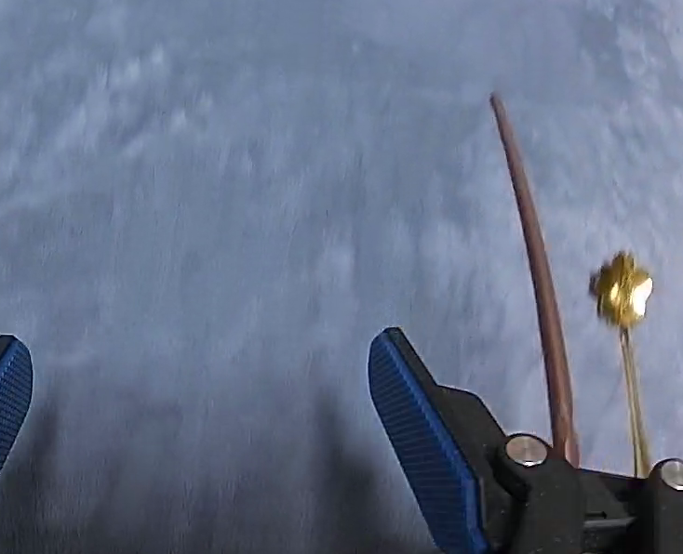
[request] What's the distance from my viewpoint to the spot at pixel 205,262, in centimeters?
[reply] The depth is 18.2cm.
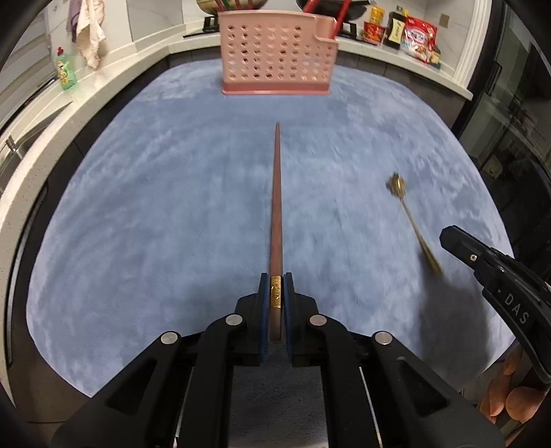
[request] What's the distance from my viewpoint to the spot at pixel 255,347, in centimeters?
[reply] The depth is 6.4cm.
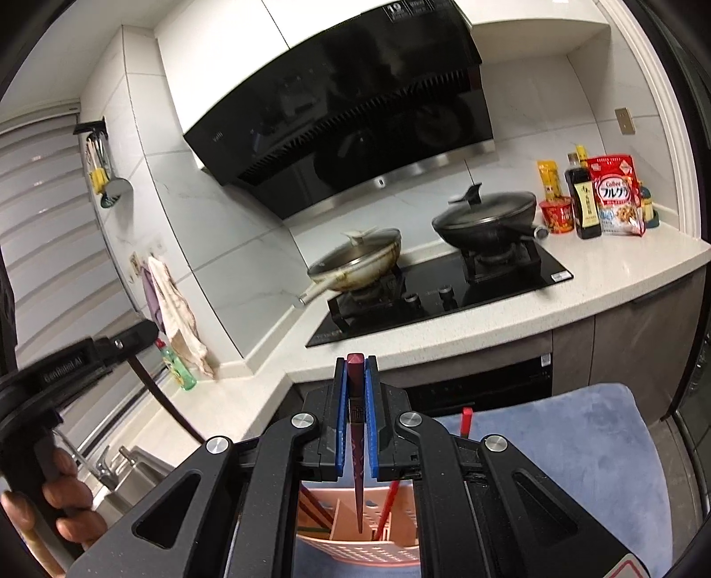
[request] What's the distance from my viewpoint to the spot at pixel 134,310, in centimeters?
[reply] The depth is 83.2cm.
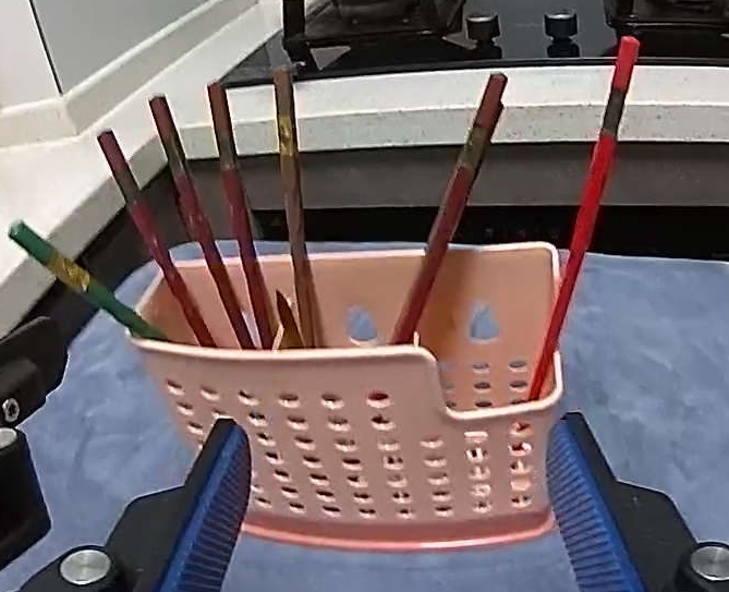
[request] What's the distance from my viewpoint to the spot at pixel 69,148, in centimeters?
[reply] The depth is 75.8cm.
